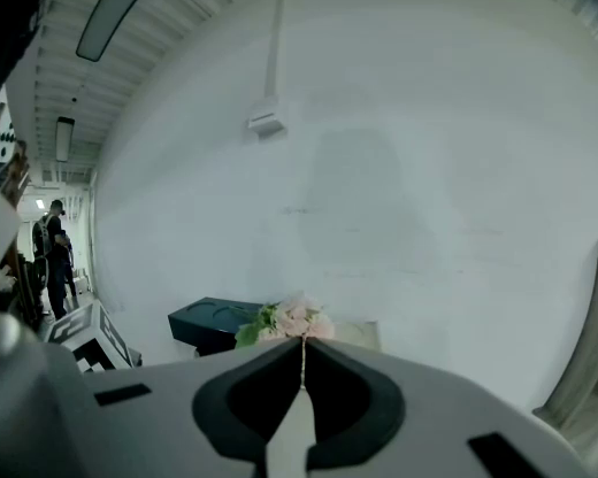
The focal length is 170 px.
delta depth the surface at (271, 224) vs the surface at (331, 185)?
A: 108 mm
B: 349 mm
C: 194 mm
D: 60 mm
D
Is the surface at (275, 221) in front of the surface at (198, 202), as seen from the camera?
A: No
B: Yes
B
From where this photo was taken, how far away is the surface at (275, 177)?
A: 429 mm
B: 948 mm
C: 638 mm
A
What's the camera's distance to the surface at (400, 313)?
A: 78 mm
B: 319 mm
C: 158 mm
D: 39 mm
B
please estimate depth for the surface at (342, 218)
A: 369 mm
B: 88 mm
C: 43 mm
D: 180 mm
A
